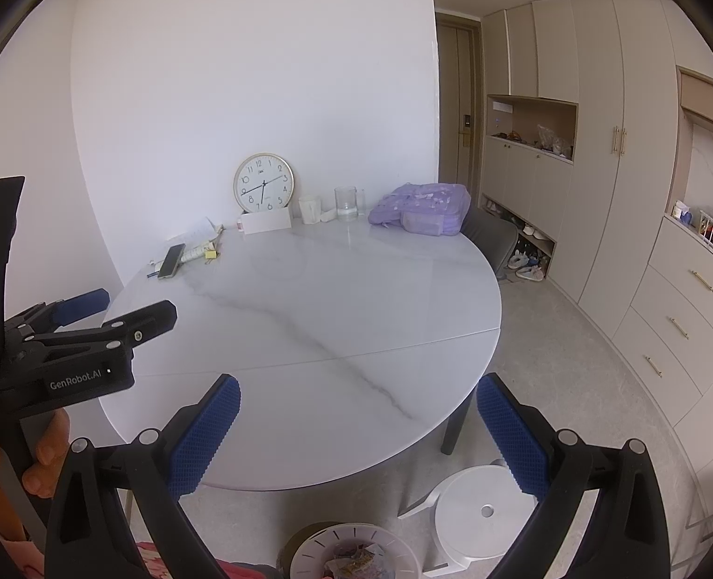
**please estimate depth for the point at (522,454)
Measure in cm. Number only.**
7.4

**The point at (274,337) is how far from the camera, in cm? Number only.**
59.5

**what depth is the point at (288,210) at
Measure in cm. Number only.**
104.1

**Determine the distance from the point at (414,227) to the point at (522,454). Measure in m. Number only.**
0.929

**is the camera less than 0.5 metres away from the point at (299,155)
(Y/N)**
N.

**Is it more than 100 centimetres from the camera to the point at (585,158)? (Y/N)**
Y.

